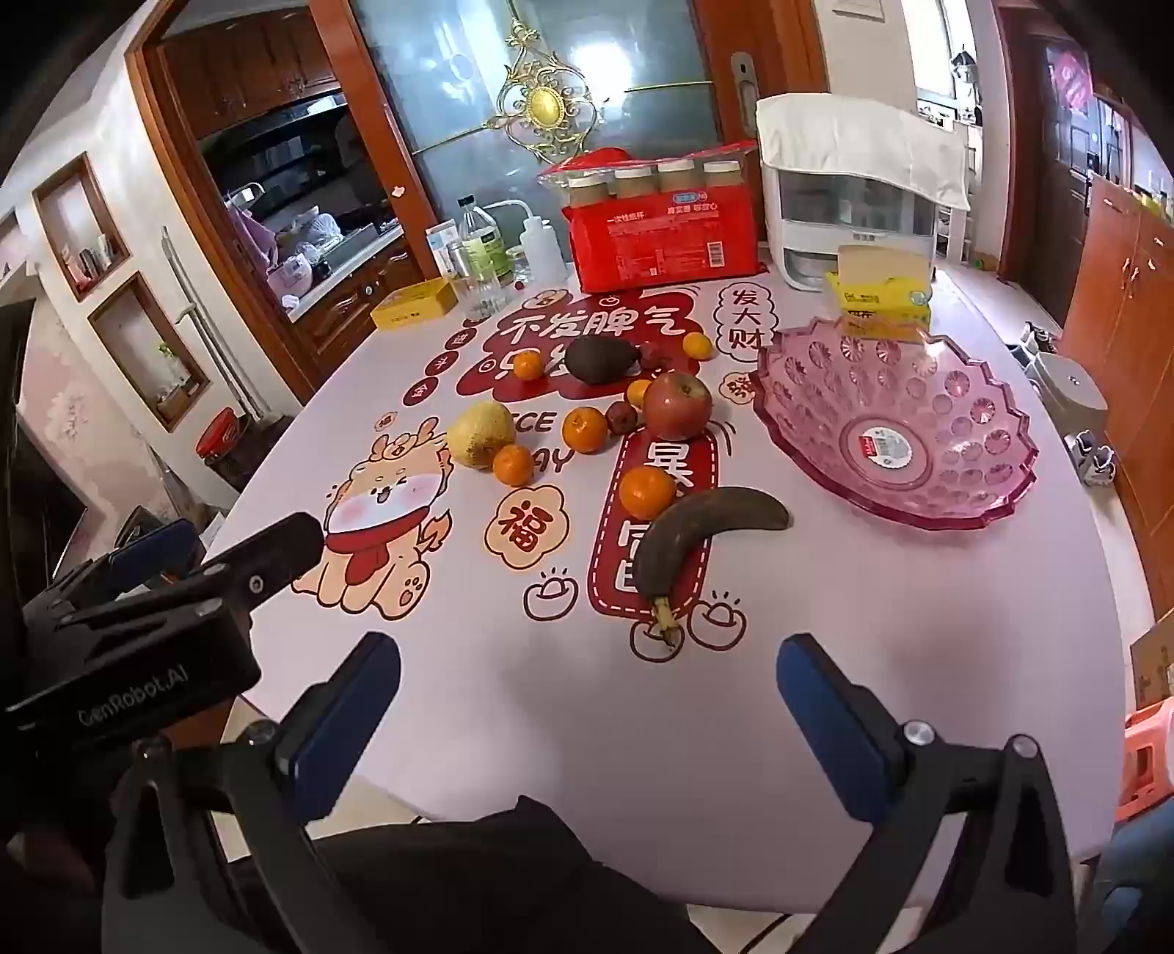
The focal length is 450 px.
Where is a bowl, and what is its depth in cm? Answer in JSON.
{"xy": [902, 428], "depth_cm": 36.0}
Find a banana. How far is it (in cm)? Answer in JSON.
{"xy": [703, 514], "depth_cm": 33.6}
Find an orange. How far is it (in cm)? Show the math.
Location: (646, 488)
Edge pixels: (625, 509), (665, 472)
Size in pixels = √((665 - 625)² + (509 - 472)²) = 54 px
Real size ≈ 4.5 cm
Distance from the camera = focal length × real size / size in pixels = 450 × 4.5 / 54 = 37.5 cm
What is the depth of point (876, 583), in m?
0.287
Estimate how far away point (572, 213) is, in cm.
56.3
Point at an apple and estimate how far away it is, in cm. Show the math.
Location: (679, 405)
Edge pixels: (643, 406), (712, 406)
Size in pixels = 712 - 643 = 69 px
Real size ≈ 6.3 cm
Distance from the camera = focal length × real size / size in pixels = 450 × 6.3 / 69 = 41.1 cm
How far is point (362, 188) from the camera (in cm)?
182.7
